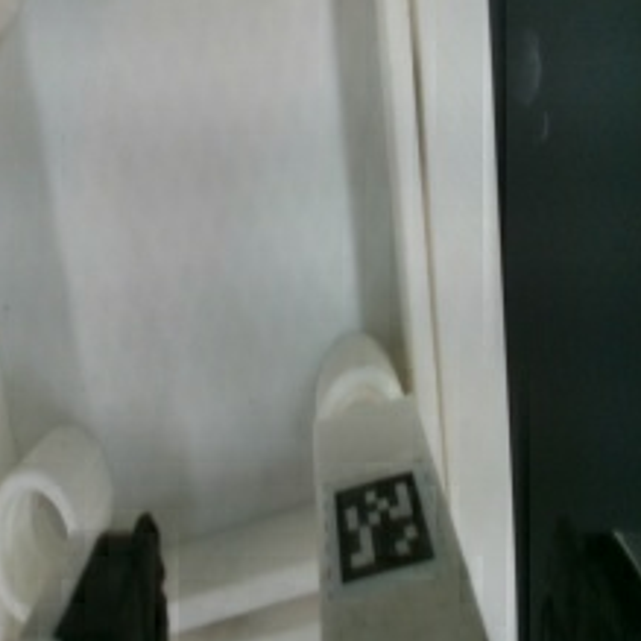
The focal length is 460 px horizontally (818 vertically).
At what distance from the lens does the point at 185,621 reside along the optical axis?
0.155 m

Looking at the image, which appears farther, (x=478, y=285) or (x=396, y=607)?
(x=478, y=285)

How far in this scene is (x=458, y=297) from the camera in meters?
0.145

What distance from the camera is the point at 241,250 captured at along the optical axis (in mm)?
169

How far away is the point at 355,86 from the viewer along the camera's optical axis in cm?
16.3

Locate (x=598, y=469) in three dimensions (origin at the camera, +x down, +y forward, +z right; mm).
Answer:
(32, 178, 107)

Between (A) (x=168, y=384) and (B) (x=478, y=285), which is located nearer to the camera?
(B) (x=478, y=285)

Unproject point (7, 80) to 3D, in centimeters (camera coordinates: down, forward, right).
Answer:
(-4.8, 16.5, -11.1)

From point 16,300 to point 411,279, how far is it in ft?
0.471

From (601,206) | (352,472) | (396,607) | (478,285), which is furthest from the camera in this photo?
(601,206)

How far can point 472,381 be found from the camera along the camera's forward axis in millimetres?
148

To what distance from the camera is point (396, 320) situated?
17.1cm

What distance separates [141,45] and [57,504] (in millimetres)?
91

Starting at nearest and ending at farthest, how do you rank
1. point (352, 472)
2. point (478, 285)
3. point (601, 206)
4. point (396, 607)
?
point (396, 607)
point (352, 472)
point (478, 285)
point (601, 206)

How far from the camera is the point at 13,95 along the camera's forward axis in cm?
16.5

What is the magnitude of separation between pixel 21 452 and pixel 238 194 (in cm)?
9.9

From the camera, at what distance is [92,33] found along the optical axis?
0.163m

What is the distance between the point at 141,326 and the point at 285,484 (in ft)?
0.207

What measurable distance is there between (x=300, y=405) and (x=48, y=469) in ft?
0.278

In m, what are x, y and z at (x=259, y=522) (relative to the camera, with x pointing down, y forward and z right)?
(0.044, 0.178, -0.024)

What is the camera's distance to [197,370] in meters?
0.174

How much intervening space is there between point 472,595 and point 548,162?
10.8 cm

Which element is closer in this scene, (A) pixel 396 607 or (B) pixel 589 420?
(A) pixel 396 607
